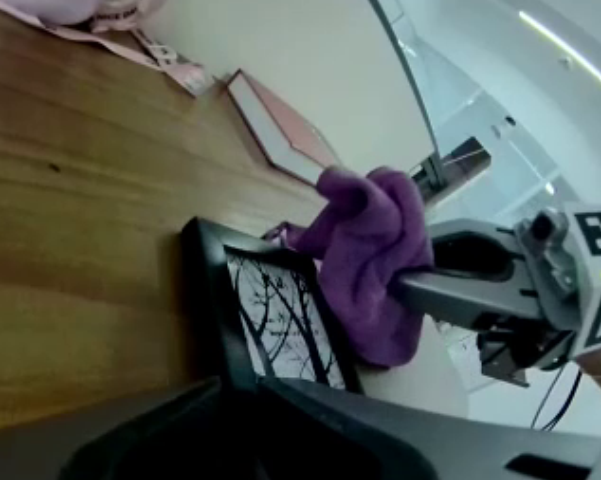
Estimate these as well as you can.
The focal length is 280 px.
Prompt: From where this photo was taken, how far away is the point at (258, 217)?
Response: The point at (258, 217) sits about 23.2 cm away.

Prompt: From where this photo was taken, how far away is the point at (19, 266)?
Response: The point at (19, 266) sits about 6.8 cm away.

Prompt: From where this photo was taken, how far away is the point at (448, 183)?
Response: The point at (448, 183) sits about 139.1 cm away.

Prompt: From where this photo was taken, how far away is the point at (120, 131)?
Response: The point at (120, 131) sits about 14.9 cm away.

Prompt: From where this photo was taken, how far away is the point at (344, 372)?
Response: The point at (344, 372) sits about 18.1 cm away.

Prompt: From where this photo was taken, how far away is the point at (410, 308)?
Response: The point at (410, 308) sits about 20.3 cm away.

